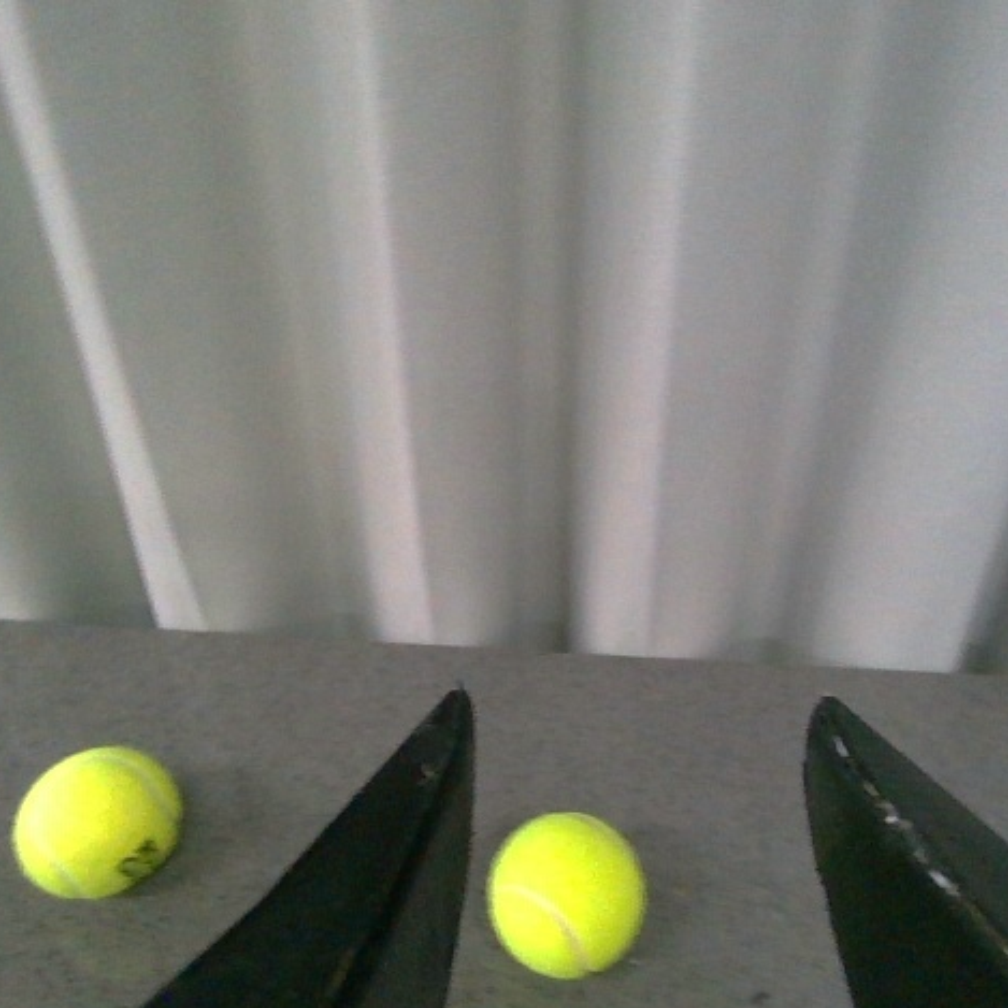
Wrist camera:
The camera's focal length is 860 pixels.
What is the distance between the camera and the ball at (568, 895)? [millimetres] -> 350 millimetres
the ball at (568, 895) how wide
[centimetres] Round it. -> 7 centimetres
